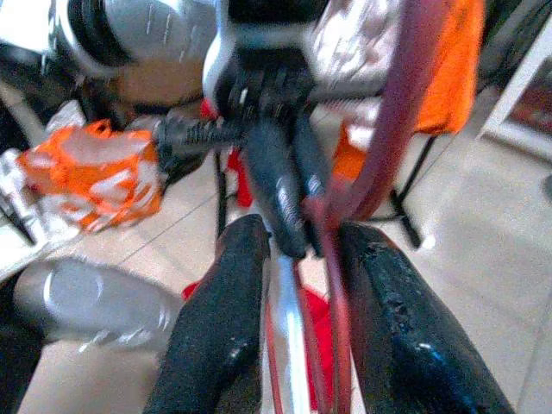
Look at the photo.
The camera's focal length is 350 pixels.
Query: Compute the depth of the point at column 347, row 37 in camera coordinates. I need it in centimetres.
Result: Roughly 79.5 cm from the viewpoint.
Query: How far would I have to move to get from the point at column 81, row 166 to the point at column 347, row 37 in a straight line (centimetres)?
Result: About 77.8 cm apart.
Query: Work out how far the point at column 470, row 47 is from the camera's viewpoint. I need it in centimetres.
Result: 70.4 cm from the camera.
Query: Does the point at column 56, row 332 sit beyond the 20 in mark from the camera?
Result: no
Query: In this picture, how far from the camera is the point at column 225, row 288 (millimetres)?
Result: Its depth is about 65 mm.
